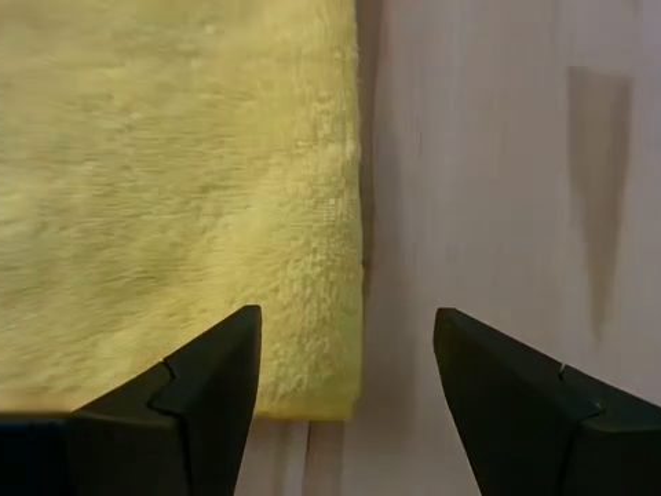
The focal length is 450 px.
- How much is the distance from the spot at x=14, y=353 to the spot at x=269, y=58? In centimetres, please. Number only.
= 13.2
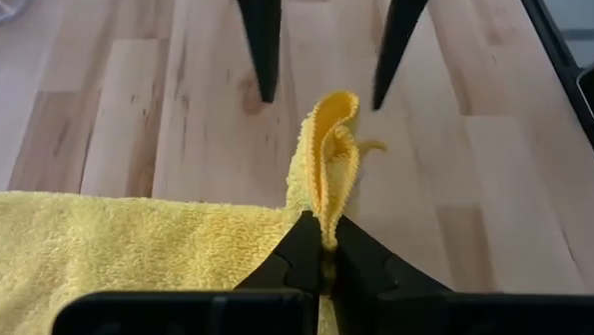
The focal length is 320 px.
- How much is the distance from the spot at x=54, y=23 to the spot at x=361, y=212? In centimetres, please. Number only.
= 27.8
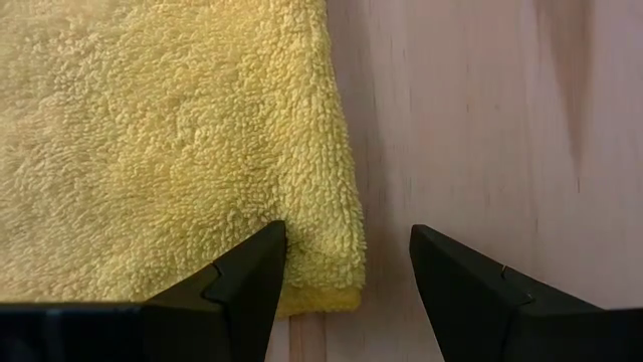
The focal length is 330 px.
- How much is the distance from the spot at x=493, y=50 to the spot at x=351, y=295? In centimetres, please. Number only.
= 9.3
